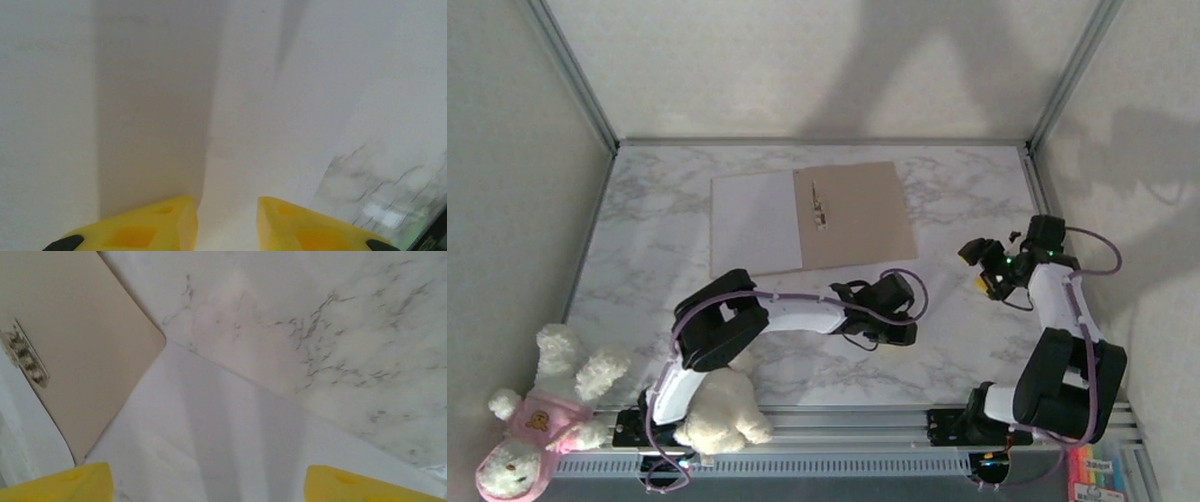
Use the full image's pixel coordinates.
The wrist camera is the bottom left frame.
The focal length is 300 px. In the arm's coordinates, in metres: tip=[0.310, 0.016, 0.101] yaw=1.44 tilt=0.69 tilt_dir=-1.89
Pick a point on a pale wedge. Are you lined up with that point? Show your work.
Pale wedge: pixel (214, 430)
Spot straight below the gripper: (313, 391)
Offset right in the picture ≈ -0.068 m
Offset up in the picture ≈ -0.049 m
Picture right, in the arm's axes = (cos(yaw), sin(yaw)) = (cos(1.44), sin(1.44)) = (0.130, 0.991)
Picture up, in the arm's axes = (-sin(yaw), cos(yaw)) = (-0.991, 0.130)
Move = offset right × picture right + offset up × picture up = -0.068 × (0.130, 0.991) + (-0.049) × (-0.991, 0.130) = (0.040, -0.074) m
Target = tip + move = (0.310, 0.016) + (0.040, -0.074) = (0.350, -0.058) m
Length of the move = √(0.040² + (-0.074)²) = 0.084 m
Lined up (within 0.02 m)? 0.084 ≥ 0.02, so no
